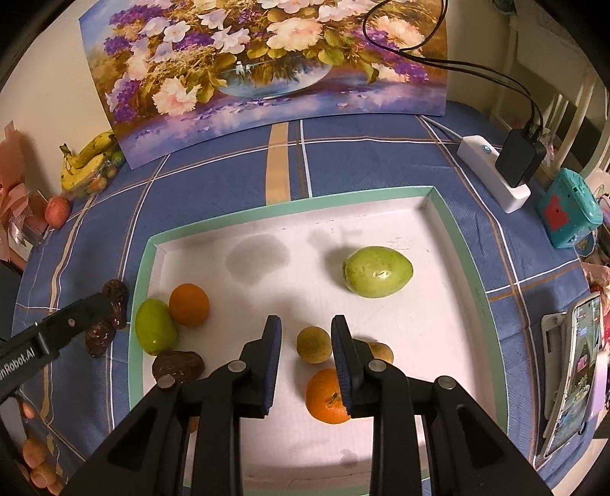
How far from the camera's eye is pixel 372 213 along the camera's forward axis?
214mm

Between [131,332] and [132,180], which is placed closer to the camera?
[131,332]

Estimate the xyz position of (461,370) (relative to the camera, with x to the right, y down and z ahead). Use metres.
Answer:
(0.126, 0.086, 0.141)

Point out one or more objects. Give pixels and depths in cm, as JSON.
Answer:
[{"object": "date", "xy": [177, 366], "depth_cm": 14.7}, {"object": "larger green mango", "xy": [377, 271], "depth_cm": 15.5}]

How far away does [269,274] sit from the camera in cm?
20.2

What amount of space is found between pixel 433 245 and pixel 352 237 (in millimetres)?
78

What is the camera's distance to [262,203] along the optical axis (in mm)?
233

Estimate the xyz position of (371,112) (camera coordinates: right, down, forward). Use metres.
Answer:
(0.108, -0.237, 0.305)

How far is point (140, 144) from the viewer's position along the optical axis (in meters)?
0.308

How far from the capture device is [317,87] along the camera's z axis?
0.275 m

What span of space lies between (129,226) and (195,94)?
22.3 cm

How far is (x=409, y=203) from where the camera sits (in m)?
0.207

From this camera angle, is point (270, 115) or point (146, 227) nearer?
point (146, 227)

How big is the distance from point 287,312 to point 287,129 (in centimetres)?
26.7

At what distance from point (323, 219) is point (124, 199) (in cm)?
33.6

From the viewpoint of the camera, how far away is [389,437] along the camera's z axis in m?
0.045

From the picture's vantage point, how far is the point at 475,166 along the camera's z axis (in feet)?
0.743

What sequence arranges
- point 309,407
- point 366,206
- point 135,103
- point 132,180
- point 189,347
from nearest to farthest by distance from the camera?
point 309,407, point 189,347, point 366,206, point 135,103, point 132,180
